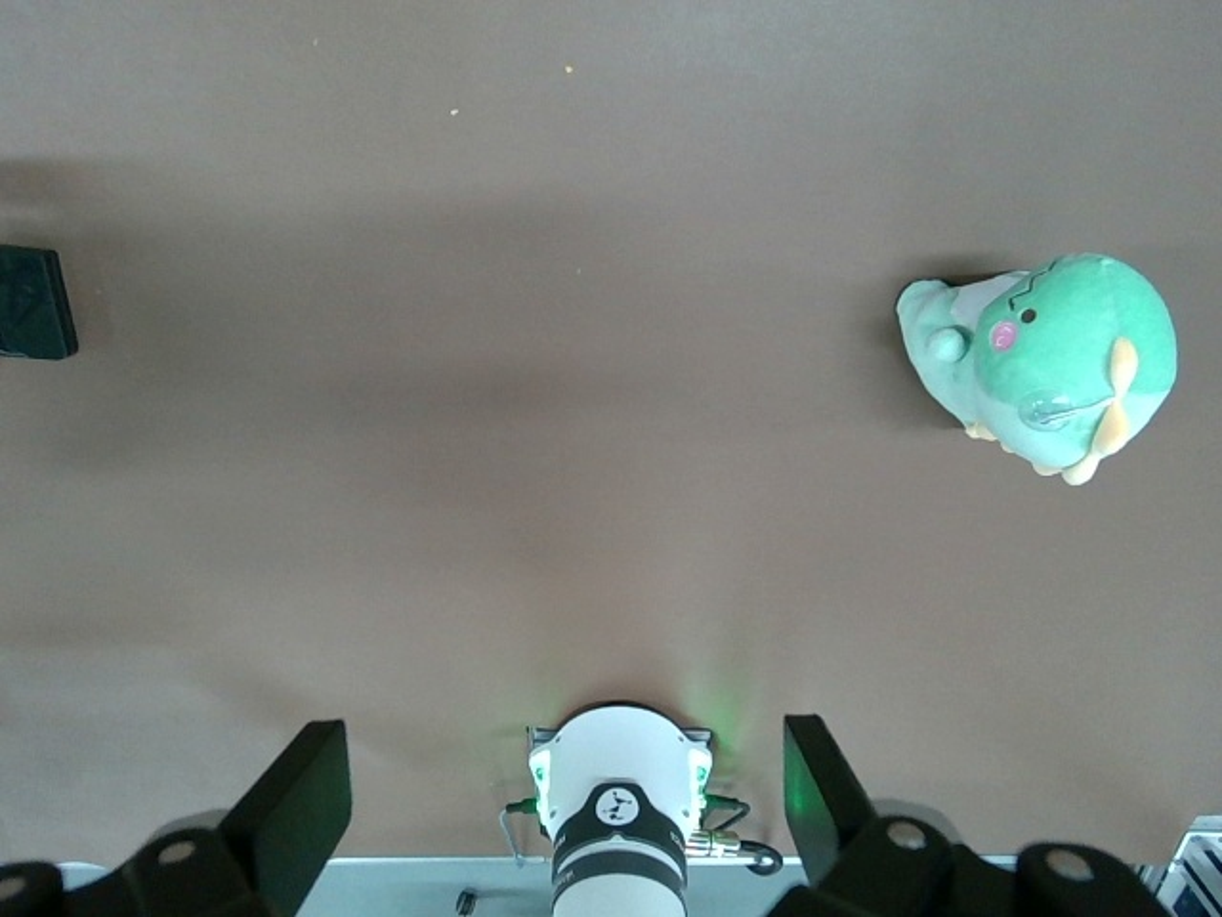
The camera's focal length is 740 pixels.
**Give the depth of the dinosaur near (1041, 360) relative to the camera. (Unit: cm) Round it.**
about 41 cm

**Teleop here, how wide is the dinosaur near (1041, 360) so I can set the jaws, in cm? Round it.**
about 16 cm

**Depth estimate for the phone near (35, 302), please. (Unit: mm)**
about 552 mm

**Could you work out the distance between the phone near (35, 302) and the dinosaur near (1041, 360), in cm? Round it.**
about 69 cm

